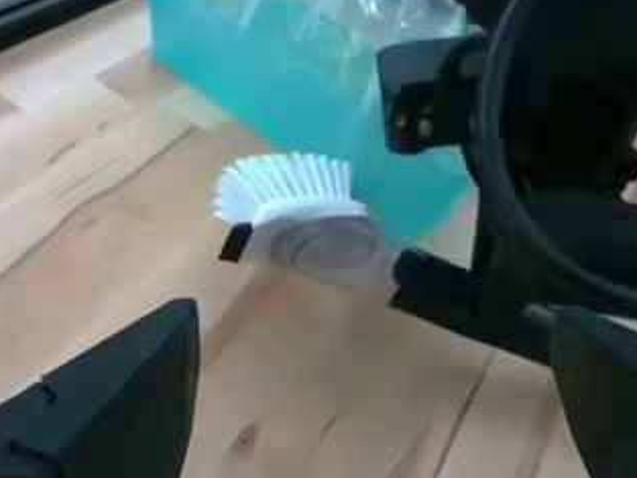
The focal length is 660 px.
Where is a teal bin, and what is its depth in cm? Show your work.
Position in the image: (285, 82)
Endpoints: (262, 135), (343, 26)
Span in the image = √((343 − 262)² + (135 − 26)²) = 136 px
Physical span ≈ 9.4 cm
Depth = focal length × physical span ÷ span in the image = 660 × 9.4 ÷ 136 = 45.6 cm
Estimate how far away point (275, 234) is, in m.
0.367
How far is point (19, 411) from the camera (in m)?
0.068
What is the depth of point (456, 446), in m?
0.360
